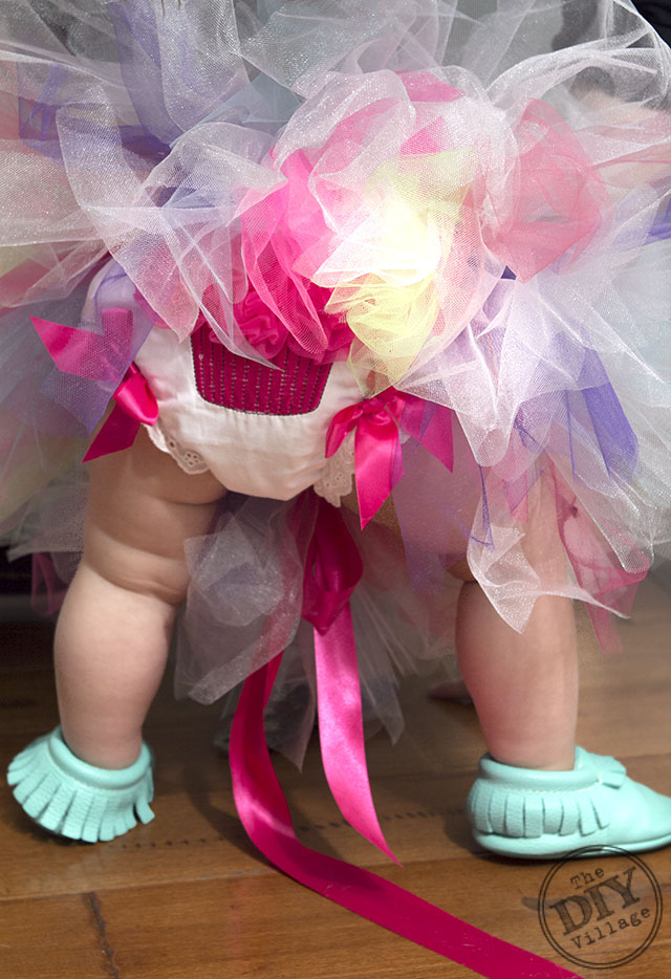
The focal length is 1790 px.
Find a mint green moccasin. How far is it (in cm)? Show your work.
Position in the image: (80, 791)
Endpoints: (7, 773), (153, 813)
Size in the image = sqrt((153 - 7)^2 + (813 - 773)^2) = 151 px
Real size: about 8.5 cm
Distance from the camera = focal length * real size / size in the image = 1790 * 8.5 / 151 = 100.8 cm
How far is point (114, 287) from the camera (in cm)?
87.9
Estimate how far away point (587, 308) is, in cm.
86.3
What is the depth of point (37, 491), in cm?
101.3
